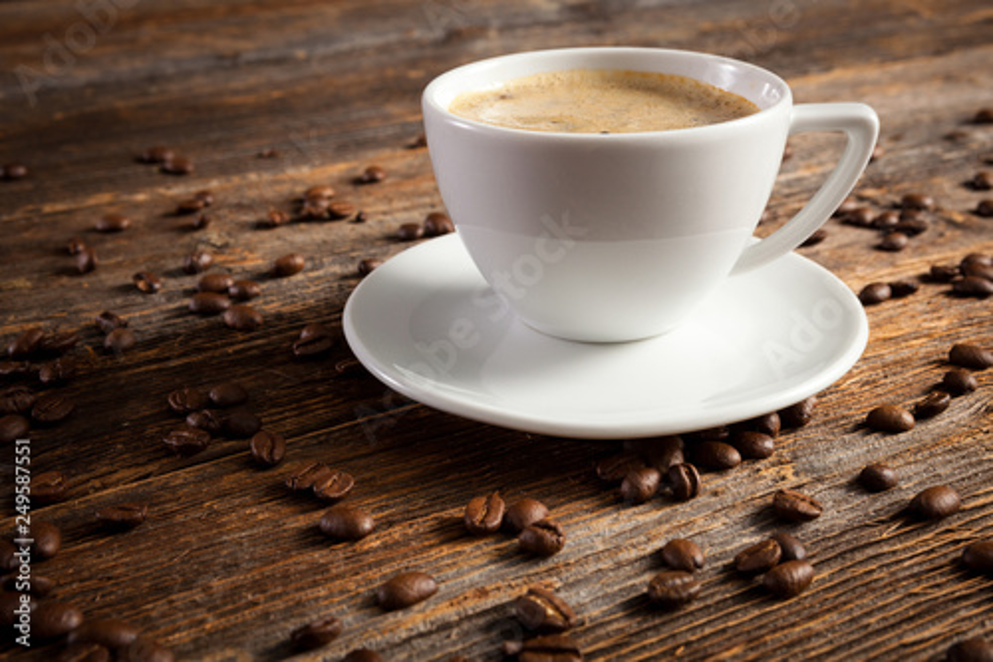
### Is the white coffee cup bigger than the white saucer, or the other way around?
the white saucer

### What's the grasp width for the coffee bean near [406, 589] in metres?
0.007 m

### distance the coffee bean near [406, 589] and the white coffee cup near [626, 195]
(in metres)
0.111 m

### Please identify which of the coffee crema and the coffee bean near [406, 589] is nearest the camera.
the coffee bean

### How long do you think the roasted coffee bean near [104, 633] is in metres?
0.015 m

